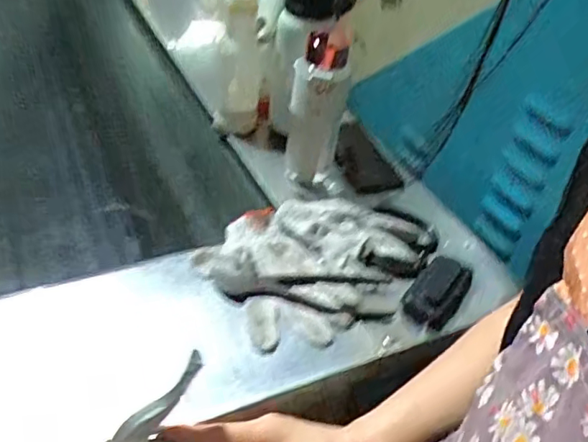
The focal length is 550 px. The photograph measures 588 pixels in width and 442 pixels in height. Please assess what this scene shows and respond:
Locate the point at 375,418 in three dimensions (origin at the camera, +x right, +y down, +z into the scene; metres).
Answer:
(0.066, 0.159, 0.442)

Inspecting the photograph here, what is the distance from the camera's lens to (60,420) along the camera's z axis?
48.3cm

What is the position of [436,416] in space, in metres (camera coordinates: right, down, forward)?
(0.111, 0.152, 0.427)

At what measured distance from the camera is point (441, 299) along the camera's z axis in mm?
601

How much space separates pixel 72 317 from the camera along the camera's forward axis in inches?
22.19

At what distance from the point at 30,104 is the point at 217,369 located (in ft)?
1.071

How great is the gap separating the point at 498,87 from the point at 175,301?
1.634 feet

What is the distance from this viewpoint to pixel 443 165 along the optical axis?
31.69 inches

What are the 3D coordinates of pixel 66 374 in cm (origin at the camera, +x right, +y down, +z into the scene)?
(-21.4, 14.4, 51.6)

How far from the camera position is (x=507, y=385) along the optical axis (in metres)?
0.283

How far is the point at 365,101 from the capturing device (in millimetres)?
744

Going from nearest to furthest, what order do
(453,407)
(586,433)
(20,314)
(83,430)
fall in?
(586,433) < (453,407) < (83,430) < (20,314)

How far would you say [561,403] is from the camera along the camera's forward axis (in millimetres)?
245

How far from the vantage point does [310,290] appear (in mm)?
597

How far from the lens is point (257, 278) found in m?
0.600

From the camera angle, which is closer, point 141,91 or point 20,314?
point 20,314

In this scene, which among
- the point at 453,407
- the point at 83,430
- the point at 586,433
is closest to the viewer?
the point at 586,433

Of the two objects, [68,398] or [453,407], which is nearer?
[453,407]

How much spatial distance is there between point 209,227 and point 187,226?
1.14 inches

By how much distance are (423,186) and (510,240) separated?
0.140 m

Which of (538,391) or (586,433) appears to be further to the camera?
(538,391)

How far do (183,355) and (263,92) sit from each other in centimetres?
41.1

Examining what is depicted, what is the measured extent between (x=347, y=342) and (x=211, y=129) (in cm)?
39.5
